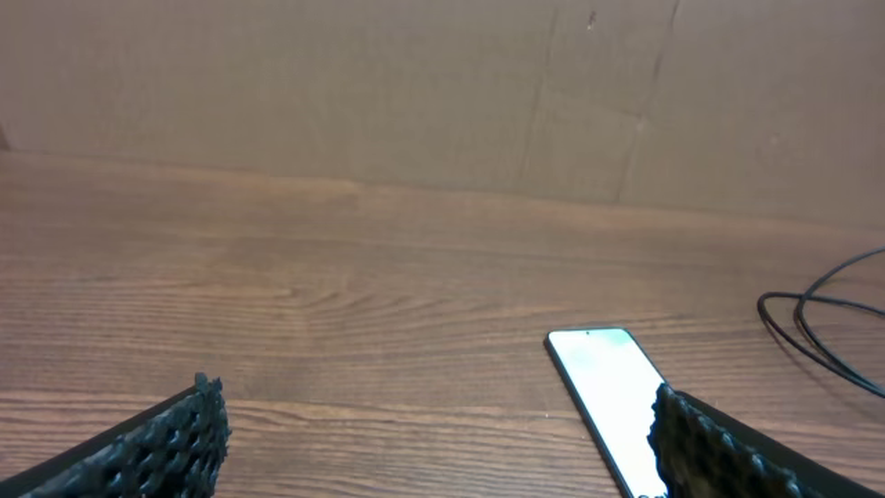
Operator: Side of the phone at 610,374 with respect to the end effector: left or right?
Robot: Pretty sure it's right.
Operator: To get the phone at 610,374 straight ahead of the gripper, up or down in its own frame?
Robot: Go down.
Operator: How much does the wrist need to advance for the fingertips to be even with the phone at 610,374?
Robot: Estimated 18.9cm.
